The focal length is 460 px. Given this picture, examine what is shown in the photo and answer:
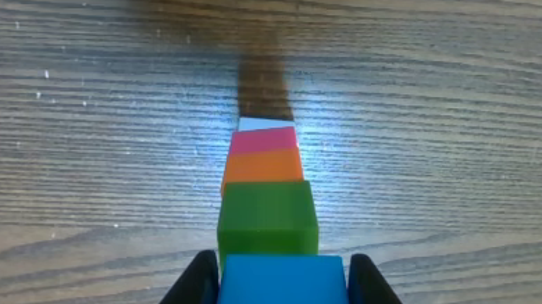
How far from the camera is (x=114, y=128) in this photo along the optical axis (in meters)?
0.214

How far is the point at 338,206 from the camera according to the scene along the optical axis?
23.1 centimetres

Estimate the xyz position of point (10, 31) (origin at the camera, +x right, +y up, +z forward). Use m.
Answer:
(-0.112, 0.052, 0.196)

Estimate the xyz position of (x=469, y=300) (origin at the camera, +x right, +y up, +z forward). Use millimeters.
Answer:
(112, -84, 256)

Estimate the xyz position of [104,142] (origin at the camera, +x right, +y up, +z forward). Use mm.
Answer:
(-78, 5, 216)

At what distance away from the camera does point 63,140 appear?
21.5 cm

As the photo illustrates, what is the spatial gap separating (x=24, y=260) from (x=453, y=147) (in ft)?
0.743

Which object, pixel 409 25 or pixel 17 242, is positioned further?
pixel 17 242

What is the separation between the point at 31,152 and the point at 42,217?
0.116 feet

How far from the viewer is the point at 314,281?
8.7cm

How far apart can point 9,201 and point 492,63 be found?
0.241 metres

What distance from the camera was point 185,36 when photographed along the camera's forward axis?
19.8 centimetres

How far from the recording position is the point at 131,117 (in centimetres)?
21.2

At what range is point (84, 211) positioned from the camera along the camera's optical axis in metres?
0.230

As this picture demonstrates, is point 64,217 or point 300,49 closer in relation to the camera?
point 300,49

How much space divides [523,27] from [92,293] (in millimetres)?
253

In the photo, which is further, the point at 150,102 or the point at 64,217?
the point at 64,217

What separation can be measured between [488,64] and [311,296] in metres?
0.168

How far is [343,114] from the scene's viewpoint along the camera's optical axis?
0.213 m

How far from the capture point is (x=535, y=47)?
20.2 cm
